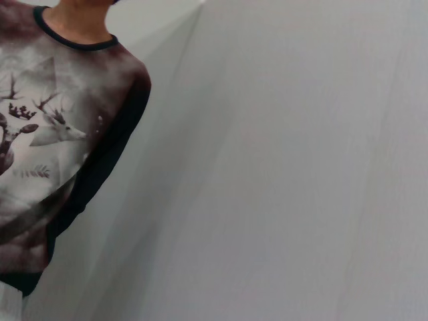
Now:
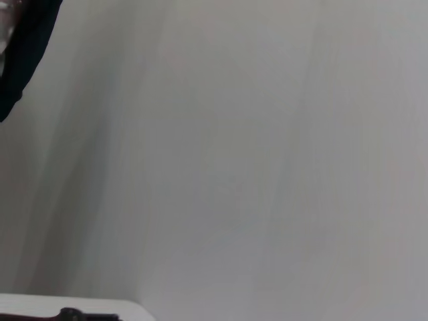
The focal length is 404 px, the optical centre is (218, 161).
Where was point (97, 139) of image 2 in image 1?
[147, 257]
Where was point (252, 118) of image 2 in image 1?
[303, 259]
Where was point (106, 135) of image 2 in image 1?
[155, 254]
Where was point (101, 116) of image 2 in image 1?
[153, 234]
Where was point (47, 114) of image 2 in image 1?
[102, 226]
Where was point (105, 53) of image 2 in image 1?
[164, 175]
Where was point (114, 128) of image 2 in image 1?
[164, 248]
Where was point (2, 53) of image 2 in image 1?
[73, 174]
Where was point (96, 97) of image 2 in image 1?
[150, 215]
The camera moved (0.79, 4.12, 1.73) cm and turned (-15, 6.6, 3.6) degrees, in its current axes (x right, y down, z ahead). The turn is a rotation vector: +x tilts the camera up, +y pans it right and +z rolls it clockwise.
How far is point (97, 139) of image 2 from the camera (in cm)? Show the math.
Same point in image 1: (147, 257)
Lens distortion: small
Corrected for the turn = (147, 257) rotated by (15, -6.6, -3.6) degrees = (103, 156)
Disparity in y = 156 - 139 = 17 px
Pixels from centre = 156 - 161 = -5 px
Depth = (focal length * move down - pixels from centre * move ahead) / disparity = (404 * 4.12 - (-5) * 1.73) / 17 = (1664.48 - (-8.65)) / 17 = 1673.13 / 17 = 98.4 cm
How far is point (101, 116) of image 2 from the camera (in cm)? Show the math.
Same point in image 1: (153, 234)
Lens distortion: small
Corrected for the turn = (153, 234) rotated by (15, -6.6, -3.6) degrees = (107, 133)
Disparity in y = 133 - 116 = 17 px
Pixels from centre = 133 - 161 = -28 px
Depth = (focal length * move down - pixels from centre * move ahead) / disparity = (404 * 4.12 - (-28) * 1.73) / 17 = (1664.48 - (-48.44)) / 17 = 1712.92 / 17 = 100.8 cm
